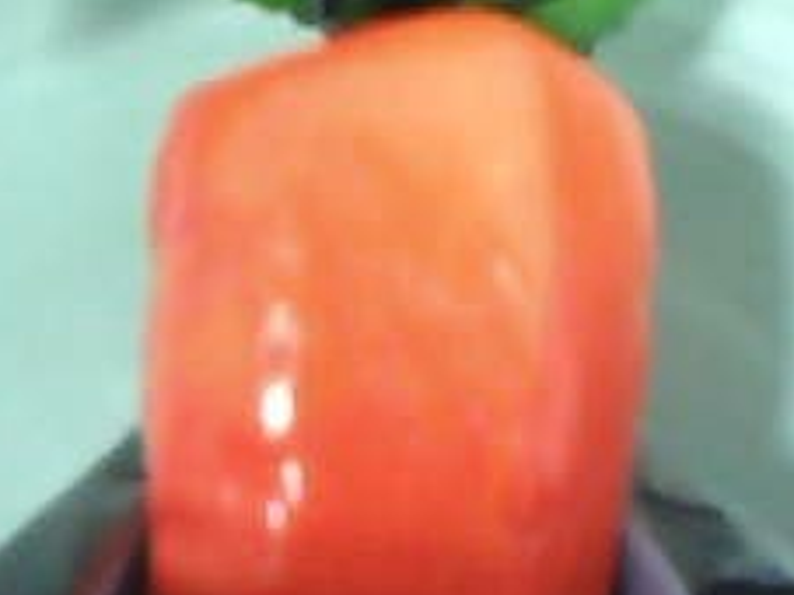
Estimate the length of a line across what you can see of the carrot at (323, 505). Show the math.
True size ≈ 3.1 cm
Opposite edges: (150, 503), (622, 509)
Apparent size = √((622 − 150)² + (509 − 503)²) = 472 px
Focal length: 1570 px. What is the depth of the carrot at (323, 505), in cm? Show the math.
Depth = focal length × true size ÷ apparent size = 1570 × 3.1 ÷ 472 = 10.3 cm
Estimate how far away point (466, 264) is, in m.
0.101
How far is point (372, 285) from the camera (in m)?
0.101
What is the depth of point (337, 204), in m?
0.103
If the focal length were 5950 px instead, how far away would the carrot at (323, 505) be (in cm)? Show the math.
Depth = focal length × true size ÷ apparent size = 5950 × 3.1 ÷ 472 = 39.1 cm
